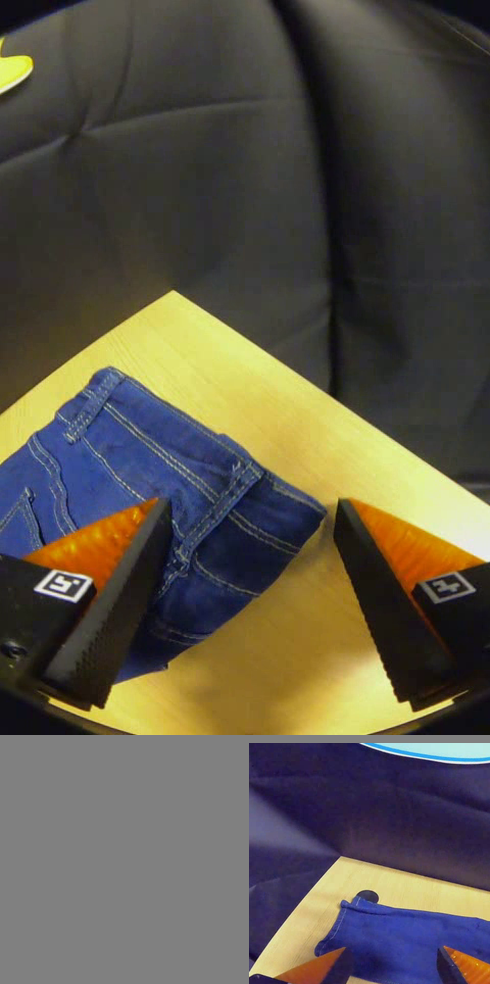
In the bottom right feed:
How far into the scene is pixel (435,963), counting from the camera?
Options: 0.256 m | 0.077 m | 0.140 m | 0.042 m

0.256 m

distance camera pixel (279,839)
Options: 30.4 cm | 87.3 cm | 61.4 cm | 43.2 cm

43.2 cm

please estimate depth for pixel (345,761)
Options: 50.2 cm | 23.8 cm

23.8 cm

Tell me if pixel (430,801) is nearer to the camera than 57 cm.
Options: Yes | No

Yes

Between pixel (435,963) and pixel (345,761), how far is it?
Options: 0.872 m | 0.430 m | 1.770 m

0.430 m

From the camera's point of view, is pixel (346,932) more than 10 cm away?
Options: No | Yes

Yes

